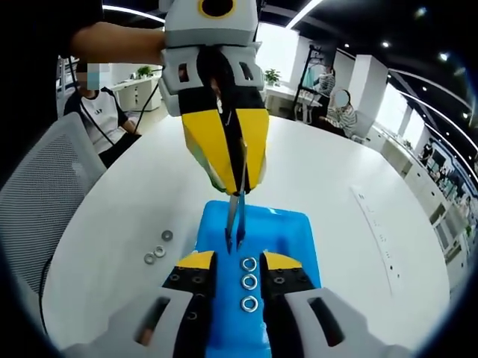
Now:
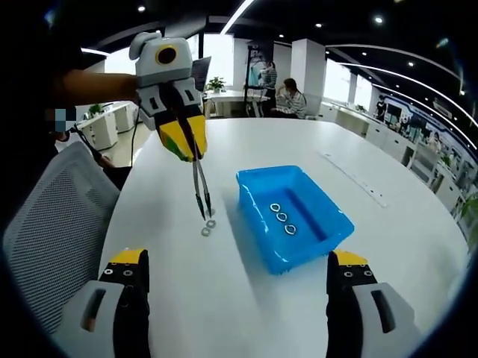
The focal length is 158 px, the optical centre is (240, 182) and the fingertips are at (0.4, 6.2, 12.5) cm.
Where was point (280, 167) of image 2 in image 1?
[287, 212]
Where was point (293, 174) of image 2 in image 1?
[296, 224]
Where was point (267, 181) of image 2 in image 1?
[264, 224]
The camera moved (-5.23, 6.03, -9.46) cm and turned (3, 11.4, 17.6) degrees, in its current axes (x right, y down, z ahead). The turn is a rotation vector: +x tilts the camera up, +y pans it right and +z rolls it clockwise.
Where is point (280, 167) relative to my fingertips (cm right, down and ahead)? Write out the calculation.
In image 1: (287, 212)
Lens distortion: small
Corrected for the turn = (287, 212) rotated by (-3, -11.4, -17.6) degrees = (263, 209)
Shift in y = 209 - 167 = 42 px
Pixels from centre = 209 - 182 = 27 px
Depth = (focal length * move down - pixels from centre * move ahead) / shift = (158 * 6.03 - 27 * (-9.46)) / 42 = (952.74 - (-255.42)) / 42 = 1208.16 / 42 = 28.8 cm
Right of the camera ≈ 7.6 cm
Down from the camera ≈ -2.8 cm
From the fingertips = (right, down, depth) - fingertips = (7.6, -2.8, 28.8) - (0.4, 6.2, 12.5) = (7.2, -9.0, 16.3) cm
Between the fingers? no
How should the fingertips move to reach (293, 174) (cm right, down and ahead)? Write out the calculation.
In image 1: (296, 224)
Lens distortion: small
Corrected for the turn = (296, 224) rotated by (-3, -11.4, -17.6) degrees = (274, 217)
Shift in y = 217 - 174 = 43 px
Pixels from centre = 217 - 182 = 35 px
Depth = (focal length * move down - pixels from centre * move ahead) / shift = (158 * 6.03 - 35 * (-9.46)) / 43 = (952.74 - (-331.1)) / 43 = 1283.84 / 43 = 29.9 cm
Right of the camera ≈ 10.4 cm
Down from the camera ≈ -1.6 cm
From the fingertips = (right, down, depth) - fingertips = (10.4, -1.6, 29.9) - (0.4, 6.2, 12.5) = (10.0, -7.8, 17.4) cm
Between the fingers? no
